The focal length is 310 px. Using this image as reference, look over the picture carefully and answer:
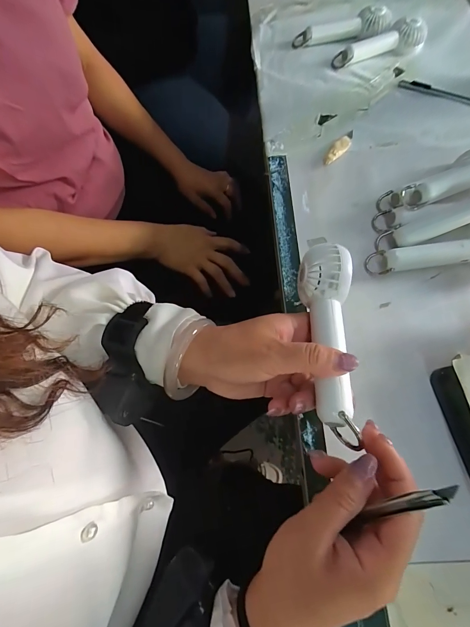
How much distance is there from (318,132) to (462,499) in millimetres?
456

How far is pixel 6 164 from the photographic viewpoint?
1.107ft

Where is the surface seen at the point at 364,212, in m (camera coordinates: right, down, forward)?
(0.160, -0.124, 0.385)

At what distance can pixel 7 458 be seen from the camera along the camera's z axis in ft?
0.54

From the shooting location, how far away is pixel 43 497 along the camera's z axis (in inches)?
6.92

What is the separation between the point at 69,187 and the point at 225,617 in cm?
48.2

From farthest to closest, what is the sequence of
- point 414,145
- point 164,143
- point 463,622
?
point 164,143
point 414,145
point 463,622

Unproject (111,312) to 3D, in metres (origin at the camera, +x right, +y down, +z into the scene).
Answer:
(-0.108, -0.001, 0.273)

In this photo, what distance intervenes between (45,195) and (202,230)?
0.765 feet

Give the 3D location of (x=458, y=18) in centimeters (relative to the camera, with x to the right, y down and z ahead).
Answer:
(40.4, -53.3, 56.4)

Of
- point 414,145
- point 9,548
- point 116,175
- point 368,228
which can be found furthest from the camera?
point 116,175

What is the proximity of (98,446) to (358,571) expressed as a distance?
17.4cm

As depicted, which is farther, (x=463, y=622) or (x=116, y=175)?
(x=116, y=175)

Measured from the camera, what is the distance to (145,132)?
571 mm

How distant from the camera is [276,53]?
0.52 metres

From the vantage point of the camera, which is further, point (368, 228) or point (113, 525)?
point (368, 228)

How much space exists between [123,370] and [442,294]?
33.6 centimetres

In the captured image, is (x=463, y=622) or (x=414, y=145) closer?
(x=463, y=622)

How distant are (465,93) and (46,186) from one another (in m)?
0.61

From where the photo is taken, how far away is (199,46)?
74.9 centimetres

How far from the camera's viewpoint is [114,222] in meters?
0.45

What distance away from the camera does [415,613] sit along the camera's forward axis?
0.772ft

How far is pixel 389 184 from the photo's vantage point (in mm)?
400
